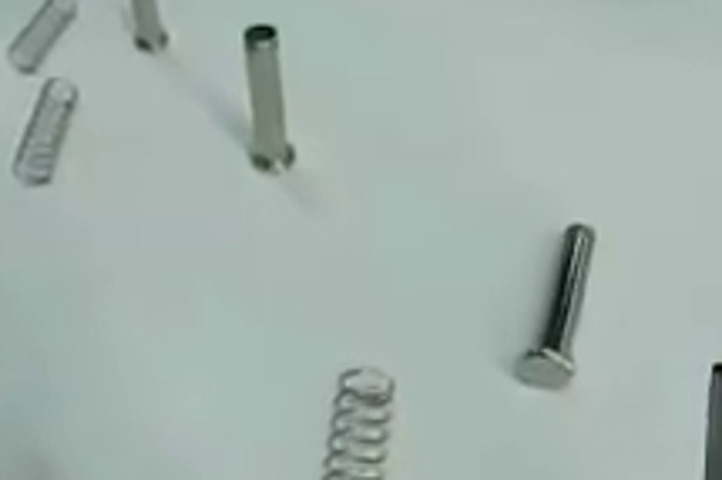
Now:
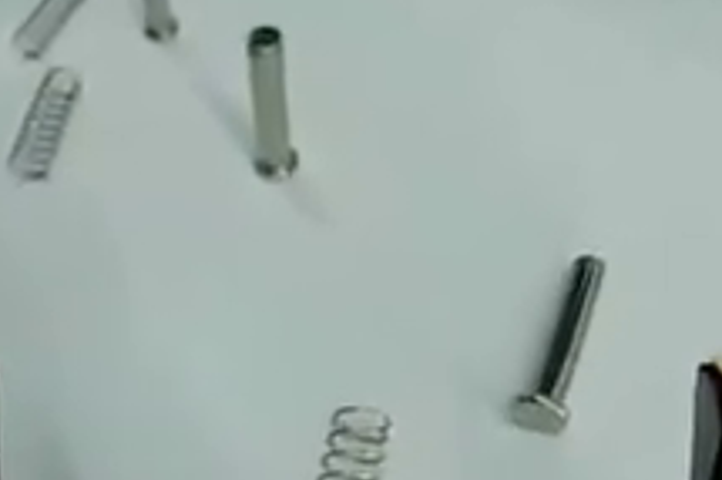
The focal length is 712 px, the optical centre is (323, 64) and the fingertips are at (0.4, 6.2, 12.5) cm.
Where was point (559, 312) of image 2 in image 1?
[556, 276]
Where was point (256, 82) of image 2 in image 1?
[253, 77]
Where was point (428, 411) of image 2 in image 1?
[433, 367]
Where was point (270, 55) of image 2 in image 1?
[266, 51]
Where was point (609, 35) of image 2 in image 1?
[582, 27]
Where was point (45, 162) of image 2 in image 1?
[47, 168]
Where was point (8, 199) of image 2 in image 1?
[10, 205]
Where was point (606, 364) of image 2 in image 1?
[603, 321]
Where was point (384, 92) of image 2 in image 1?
[369, 87]
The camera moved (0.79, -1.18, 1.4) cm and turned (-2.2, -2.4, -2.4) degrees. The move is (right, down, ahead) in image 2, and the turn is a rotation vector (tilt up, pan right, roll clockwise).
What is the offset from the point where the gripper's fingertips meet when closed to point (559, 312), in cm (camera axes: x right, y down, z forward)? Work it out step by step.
Same point in image 1: (556, 276)
Lens distortion: too large to triangulate
Depth by eye ≈ 20.4 cm
Right of the camera ≈ 7.4 cm
Down from the camera ≈ 7.8 cm
Offset = (right, down, depth) - fingertips = (7.4, 7.8, 20.4) - (0.4, 6.2, 12.5) = (7.0, 1.6, 7.9) cm
If I closed now, would that point be between the fingertips? no
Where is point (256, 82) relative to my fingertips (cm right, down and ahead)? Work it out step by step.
Same point in image 1: (253, 77)
Lens distortion: small
With the camera's turn undone = (253, 77) rotated by (2.2, 2.4, 2.4) degrees = (283, 47)
Shift in y = 47 - 82 = -35 px
Pixels from centre = 47 - 64 = -17 px
Depth = (focal length · move down - pixels from centre · move ahead) / shift = (712 · (-1.18) - (-17) · 1.4) / (-35) = (-840.16 - (-23.8)) / (-35) = -816.36 / (-35) = 23.3 cm
Right of the camera = (x - centre x) · depth / focal length = (256 - 323) · 23.3 / 712 = -2.2 cm
Down from the camera = (y - centre y) · depth / focal length = (82 - 64) · 23.3 / 712 = 0.6 cm
Offset = (right, down, depth) - fingertips = (-2.2, 0.6, 23.3) - (0.4, 6.2, 12.5) = (-2.6, -5.6, 10.8) cm
If I closed now, would that point be between the fingertips? no
